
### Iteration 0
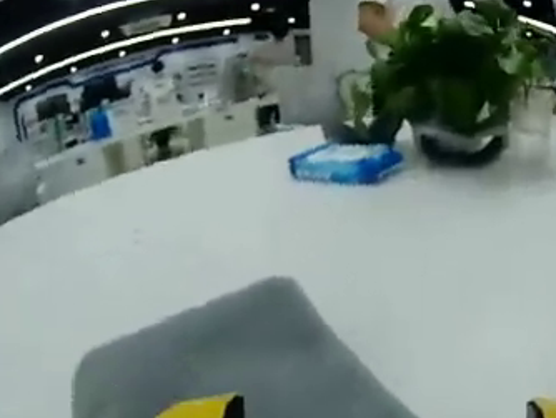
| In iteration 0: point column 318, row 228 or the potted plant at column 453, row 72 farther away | The potted plant at column 453, row 72 |
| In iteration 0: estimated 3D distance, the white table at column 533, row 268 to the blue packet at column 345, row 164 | 33.2 cm |

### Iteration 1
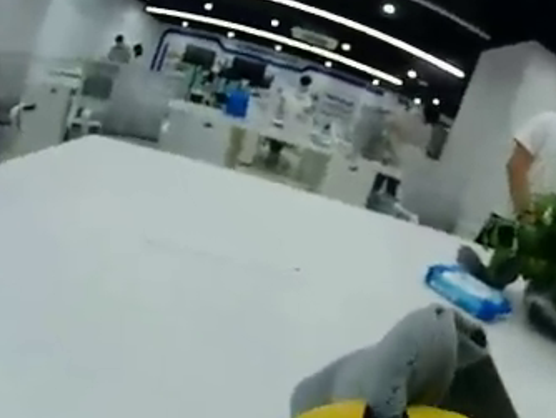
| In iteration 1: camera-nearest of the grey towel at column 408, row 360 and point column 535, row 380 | The grey towel at column 408, row 360 |

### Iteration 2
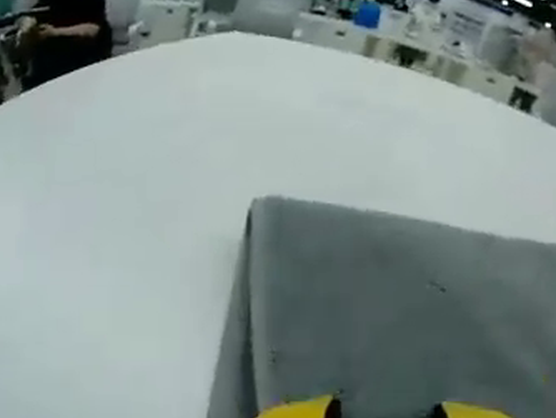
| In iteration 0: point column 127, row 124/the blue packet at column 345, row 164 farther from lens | Point column 127, row 124 |
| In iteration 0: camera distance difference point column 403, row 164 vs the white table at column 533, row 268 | 35.9 cm |
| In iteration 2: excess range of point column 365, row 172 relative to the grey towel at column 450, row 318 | 17.3 cm |
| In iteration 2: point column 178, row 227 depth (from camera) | 21.2 cm |
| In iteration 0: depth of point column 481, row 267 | 26.4 cm |
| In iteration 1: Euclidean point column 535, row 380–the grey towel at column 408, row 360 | 46.0 cm |
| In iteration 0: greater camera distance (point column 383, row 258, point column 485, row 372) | Point column 383, row 258 |
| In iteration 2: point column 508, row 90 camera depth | 222.4 cm |
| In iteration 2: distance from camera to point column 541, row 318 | 13.7 cm |
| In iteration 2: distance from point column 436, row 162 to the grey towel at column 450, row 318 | 26.5 cm |
